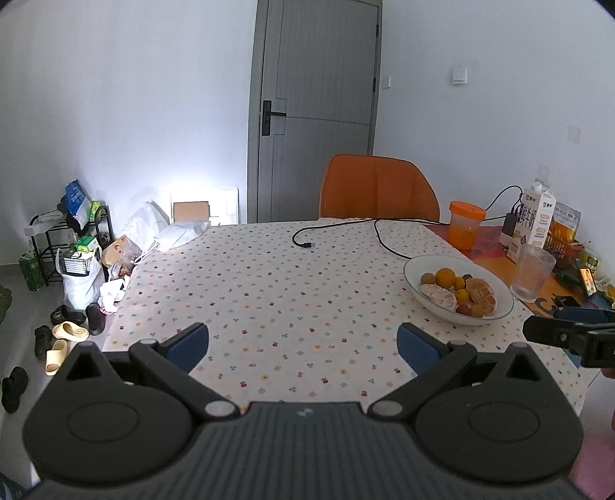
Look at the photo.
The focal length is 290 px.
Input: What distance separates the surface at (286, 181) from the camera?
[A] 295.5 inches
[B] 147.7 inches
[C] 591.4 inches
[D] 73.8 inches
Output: [D]
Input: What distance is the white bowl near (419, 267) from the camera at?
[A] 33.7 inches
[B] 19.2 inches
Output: [B]
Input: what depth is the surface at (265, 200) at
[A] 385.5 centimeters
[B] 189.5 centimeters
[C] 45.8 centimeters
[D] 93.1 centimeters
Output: [B]
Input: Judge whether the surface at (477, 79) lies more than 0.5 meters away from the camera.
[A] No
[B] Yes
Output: [B]
